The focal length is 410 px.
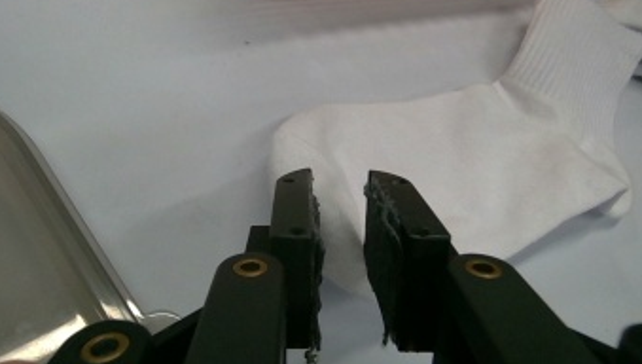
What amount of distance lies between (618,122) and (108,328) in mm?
291

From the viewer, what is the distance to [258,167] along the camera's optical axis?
0.144m

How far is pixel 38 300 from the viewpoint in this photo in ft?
0.313

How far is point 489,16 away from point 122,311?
27.4 cm

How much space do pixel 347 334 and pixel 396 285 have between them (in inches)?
2.03

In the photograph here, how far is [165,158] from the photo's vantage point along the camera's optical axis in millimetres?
134

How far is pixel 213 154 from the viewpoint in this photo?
14.1 centimetres

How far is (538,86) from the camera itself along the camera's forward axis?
220 millimetres

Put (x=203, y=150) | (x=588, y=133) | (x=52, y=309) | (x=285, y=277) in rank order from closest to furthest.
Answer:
1. (x=285, y=277)
2. (x=52, y=309)
3. (x=203, y=150)
4. (x=588, y=133)

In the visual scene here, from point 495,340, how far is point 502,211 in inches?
4.86

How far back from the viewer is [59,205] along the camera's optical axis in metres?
0.110

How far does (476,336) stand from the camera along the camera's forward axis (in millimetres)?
60

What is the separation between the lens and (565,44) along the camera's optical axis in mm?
236

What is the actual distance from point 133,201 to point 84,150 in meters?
0.024

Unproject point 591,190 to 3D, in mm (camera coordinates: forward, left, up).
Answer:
(189, -120, -4)

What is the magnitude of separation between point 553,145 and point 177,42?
0.177 m

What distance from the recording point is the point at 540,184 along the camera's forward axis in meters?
0.181

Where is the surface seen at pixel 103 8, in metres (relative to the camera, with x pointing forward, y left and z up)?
(0.162, 0.087, 0.069)

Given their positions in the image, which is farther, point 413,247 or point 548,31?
point 548,31

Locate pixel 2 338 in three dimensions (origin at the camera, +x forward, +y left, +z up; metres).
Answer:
(0.088, 0.073, -0.036)

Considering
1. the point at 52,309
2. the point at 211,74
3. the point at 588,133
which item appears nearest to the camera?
the point at 52,309

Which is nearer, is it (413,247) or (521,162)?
(413,247)
